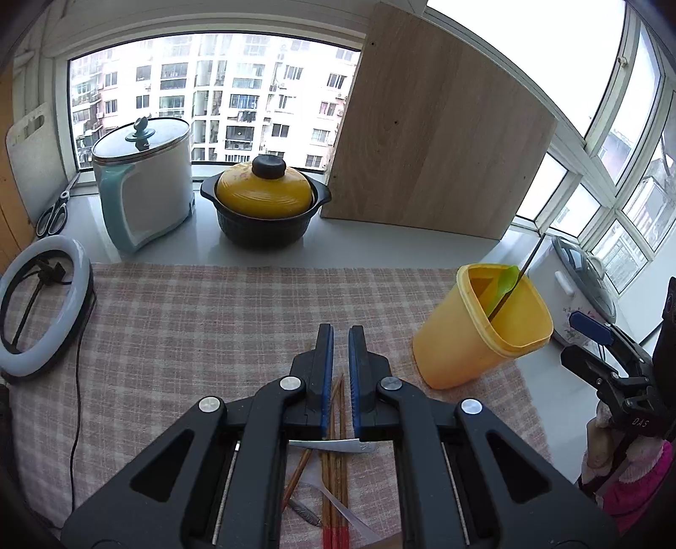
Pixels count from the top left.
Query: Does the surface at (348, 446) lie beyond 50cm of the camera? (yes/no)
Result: No.
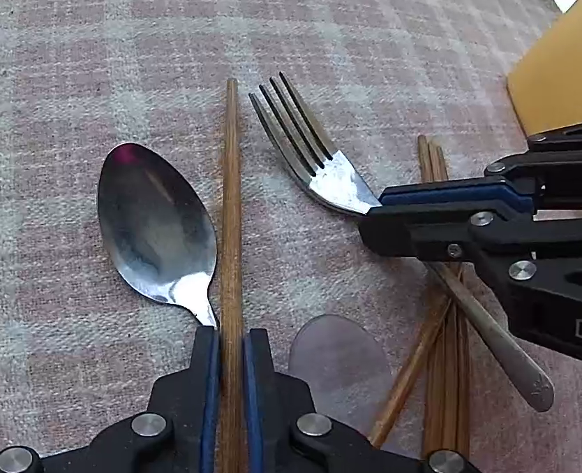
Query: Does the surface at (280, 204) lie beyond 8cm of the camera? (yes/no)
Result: Yes.
